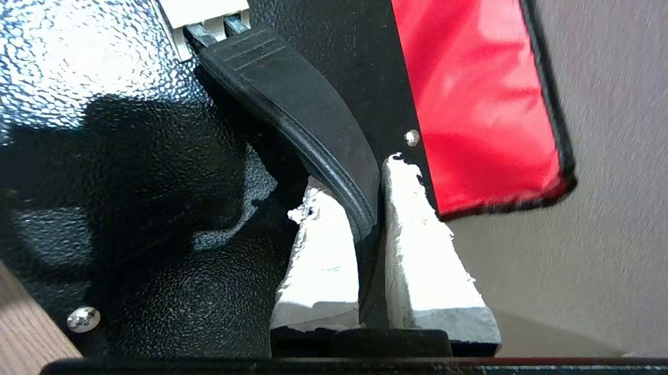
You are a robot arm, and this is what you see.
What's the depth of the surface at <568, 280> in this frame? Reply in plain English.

Looks like 30.6 cm.

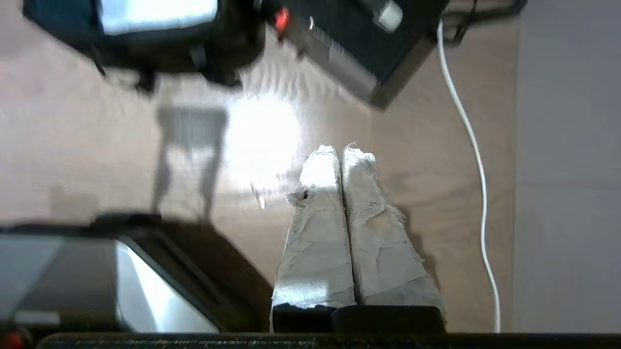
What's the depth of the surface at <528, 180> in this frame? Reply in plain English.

Looks like 55.9 cm.

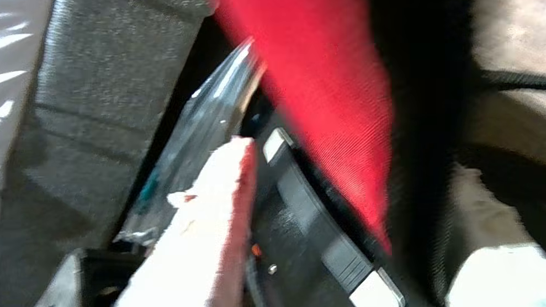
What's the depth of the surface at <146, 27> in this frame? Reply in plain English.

Looks like 65.5 cm.

